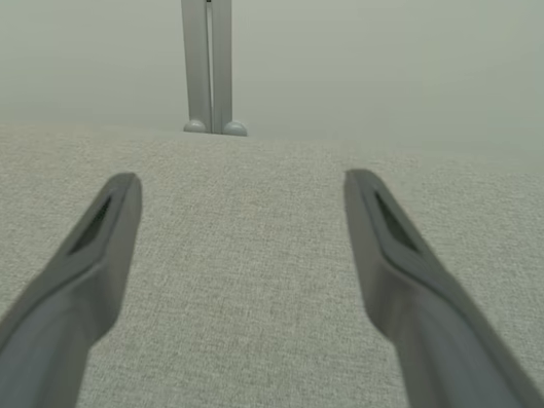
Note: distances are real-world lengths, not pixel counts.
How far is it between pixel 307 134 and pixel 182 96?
0.21 m

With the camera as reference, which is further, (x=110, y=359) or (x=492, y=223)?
(x=492, y=223)

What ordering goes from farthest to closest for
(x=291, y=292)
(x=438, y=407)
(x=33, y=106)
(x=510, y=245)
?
(x=33, y=106) → (x=510, y=245) → (x=291, y=292) → (x=438, y=407)

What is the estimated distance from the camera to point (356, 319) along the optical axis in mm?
284

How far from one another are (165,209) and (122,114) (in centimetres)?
52.4

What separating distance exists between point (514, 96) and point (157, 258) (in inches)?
25.01

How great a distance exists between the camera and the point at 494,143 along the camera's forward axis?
0.80m

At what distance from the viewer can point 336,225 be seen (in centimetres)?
35.4

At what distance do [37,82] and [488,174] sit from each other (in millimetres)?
717

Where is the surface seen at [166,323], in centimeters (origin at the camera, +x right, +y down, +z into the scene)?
(-5.7, 6.3, 27.5)

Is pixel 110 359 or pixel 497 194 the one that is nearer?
pixel 110 359

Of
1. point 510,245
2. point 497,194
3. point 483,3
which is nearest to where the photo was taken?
point 510,245

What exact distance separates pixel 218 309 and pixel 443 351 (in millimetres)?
221

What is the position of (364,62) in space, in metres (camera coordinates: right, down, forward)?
(0.137, -0.209, 0.748)

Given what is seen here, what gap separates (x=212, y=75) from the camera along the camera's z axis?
785mm

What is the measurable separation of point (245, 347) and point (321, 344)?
0.126ft

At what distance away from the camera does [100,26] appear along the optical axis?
0.76 m

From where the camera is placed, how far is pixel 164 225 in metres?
0.34

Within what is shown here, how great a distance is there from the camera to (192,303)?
0.940 ft

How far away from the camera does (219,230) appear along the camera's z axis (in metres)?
0.34

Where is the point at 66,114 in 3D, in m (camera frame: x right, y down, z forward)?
(-0.355, -0.153, 0.841)

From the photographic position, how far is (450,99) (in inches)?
30.10

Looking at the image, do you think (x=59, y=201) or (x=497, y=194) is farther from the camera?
(x=497, y=194)
